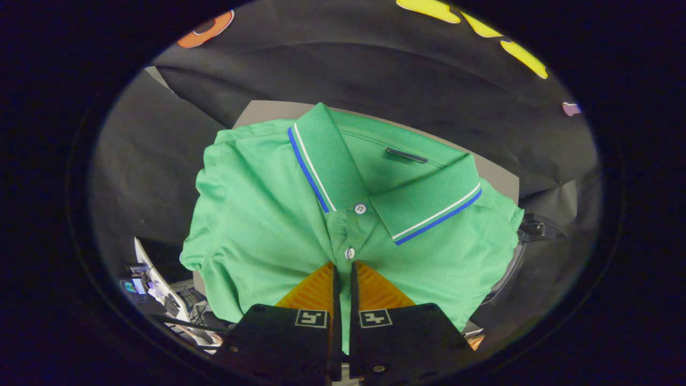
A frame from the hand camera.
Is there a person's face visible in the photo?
No, there is no person's face visible in the photo.
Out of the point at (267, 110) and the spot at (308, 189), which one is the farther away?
The point at (267, 110).
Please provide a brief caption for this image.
Gripper above a collared garment
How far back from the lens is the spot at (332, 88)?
51.6 cm.
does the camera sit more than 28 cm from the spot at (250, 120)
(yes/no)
No.
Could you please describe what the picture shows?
A gripper with orange fingers is positioned over a green polo shirt with white and blue collar stripes, set against a dark backdrop.
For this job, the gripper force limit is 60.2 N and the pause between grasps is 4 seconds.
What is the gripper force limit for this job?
60.2 N
